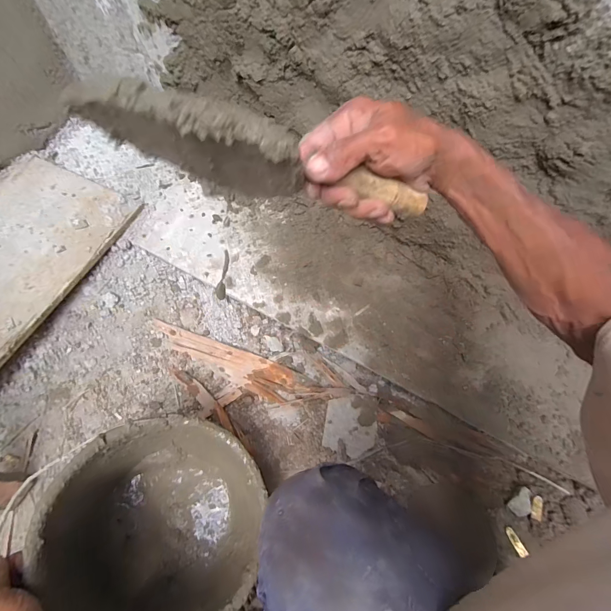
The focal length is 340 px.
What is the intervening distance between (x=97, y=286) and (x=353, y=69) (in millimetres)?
691

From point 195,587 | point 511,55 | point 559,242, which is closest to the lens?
point 559,242

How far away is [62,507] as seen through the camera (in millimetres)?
434

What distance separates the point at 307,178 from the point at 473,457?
2.135ft

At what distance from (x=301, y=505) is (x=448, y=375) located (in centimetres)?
49.4

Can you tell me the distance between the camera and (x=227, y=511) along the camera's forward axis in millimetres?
565

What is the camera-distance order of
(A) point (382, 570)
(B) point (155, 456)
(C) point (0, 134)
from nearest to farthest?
1. (A) point (382, 570)
2. (B) point (155, 456)
3. (C) point (0, 134)

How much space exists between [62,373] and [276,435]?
0.470 metres

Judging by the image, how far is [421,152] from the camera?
10.81 inches

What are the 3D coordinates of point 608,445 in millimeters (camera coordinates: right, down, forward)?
(232, 107, 258)

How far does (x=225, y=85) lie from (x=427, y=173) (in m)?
0.549

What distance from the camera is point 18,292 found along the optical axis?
69.8 cm

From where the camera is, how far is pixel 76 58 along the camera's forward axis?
0.855 m

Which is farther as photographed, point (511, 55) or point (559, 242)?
point (511, 55)

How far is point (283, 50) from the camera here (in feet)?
1.777

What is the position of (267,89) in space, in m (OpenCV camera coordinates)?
(-0.070, -0.390, 0.609)

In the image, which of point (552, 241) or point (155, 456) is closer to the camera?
point (552, 241)

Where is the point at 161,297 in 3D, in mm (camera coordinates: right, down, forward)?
(-338, -18, 791)

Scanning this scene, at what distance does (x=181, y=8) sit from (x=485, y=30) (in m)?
0.489

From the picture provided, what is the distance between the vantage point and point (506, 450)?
669 mm

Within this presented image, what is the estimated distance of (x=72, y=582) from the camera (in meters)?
0.458

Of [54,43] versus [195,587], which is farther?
[54,43]

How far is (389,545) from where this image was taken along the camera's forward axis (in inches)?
10.79
